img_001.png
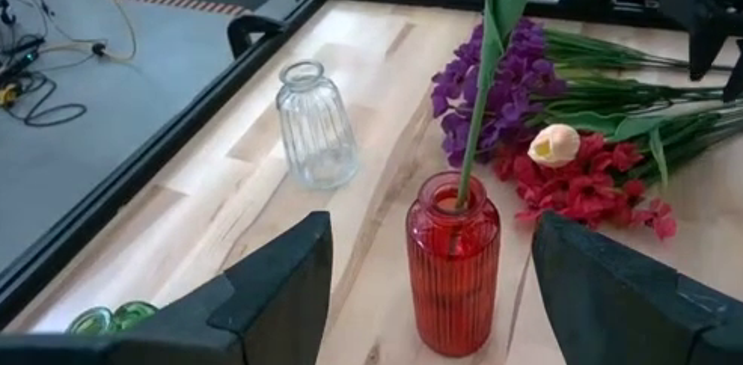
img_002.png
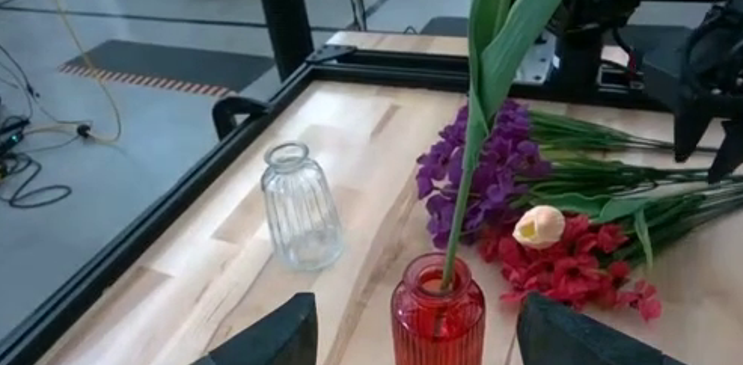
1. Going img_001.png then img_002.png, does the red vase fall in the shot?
yes
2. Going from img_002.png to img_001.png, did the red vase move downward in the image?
no
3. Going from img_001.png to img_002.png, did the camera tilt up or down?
up
